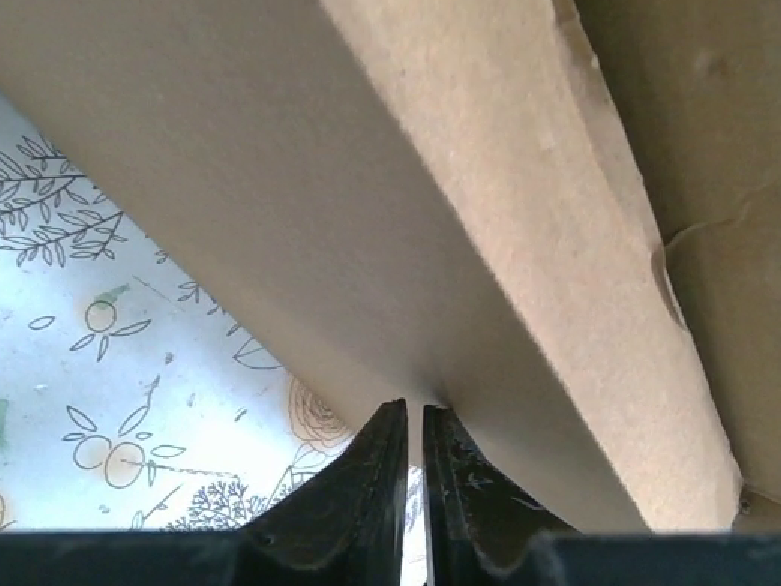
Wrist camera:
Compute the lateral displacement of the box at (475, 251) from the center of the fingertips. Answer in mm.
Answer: 9 millimetres to the right.
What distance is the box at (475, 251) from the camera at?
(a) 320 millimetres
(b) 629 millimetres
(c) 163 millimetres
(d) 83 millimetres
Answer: (d)
